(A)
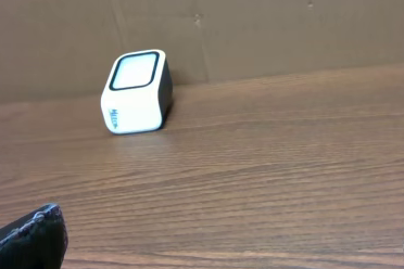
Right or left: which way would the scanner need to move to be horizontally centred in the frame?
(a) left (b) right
(b)
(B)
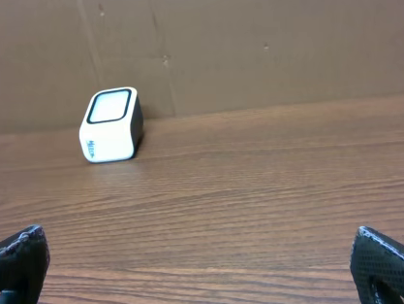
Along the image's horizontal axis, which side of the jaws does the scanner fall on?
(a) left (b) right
(a)
